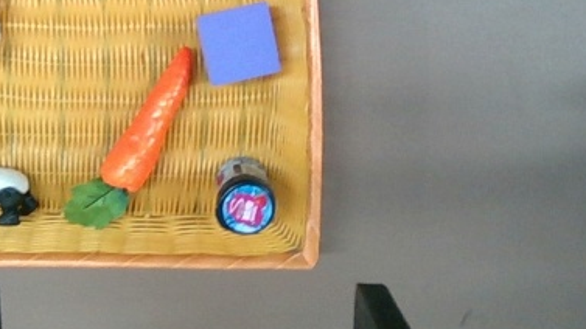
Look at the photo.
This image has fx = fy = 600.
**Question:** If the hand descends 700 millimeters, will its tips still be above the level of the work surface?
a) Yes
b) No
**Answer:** b) No

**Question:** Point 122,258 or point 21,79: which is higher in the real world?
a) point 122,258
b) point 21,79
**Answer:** a) point 122,258

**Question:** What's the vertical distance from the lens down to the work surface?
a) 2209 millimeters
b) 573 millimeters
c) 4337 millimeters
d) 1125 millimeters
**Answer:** b) 573 millimeters

